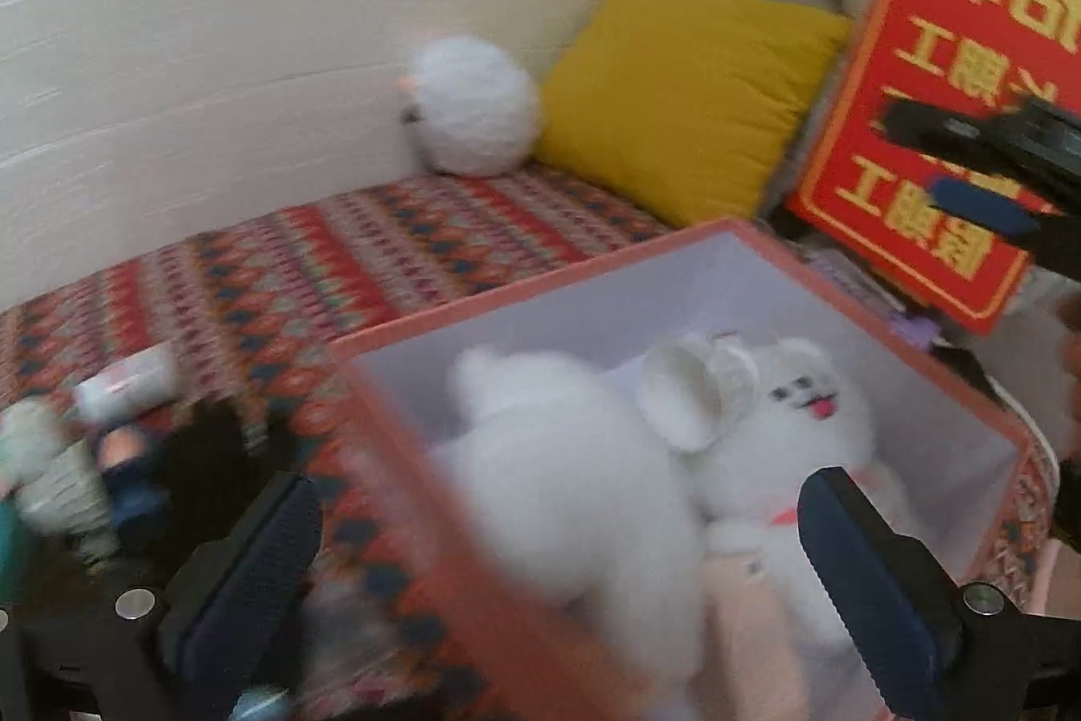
Q1. What's the depth to the yellow cushion (millimetres)? Answer in JSON.
A1. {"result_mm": 690}

Q2. Tell me how wide the white fluffy ball is. Answer in millimetres. Answer in JSON.
A2. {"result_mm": 167}

Q3. Which is nearest the camera out of the white fluffy ball and the pink carton? Answer in JSON.
A3. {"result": "pink carton"}

Q4. Estimate the true distance between the white fluffy ball at (477, 118) and the red sign at (984, 78). Answer in millimetres. Answer in JSON.
A4. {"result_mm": 594}

